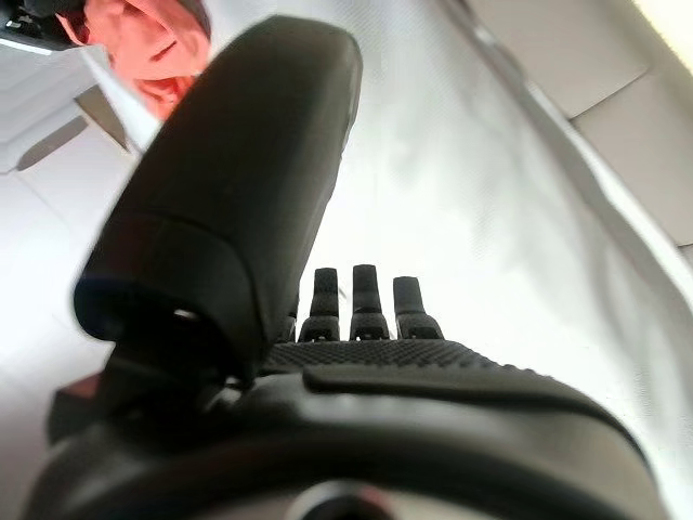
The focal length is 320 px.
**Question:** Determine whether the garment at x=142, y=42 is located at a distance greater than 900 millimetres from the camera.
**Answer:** no

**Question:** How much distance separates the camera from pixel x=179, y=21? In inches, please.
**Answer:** 15.7 inches, roughly.

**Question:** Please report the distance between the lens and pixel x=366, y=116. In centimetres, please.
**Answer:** Looks like 41.3 centimetres.

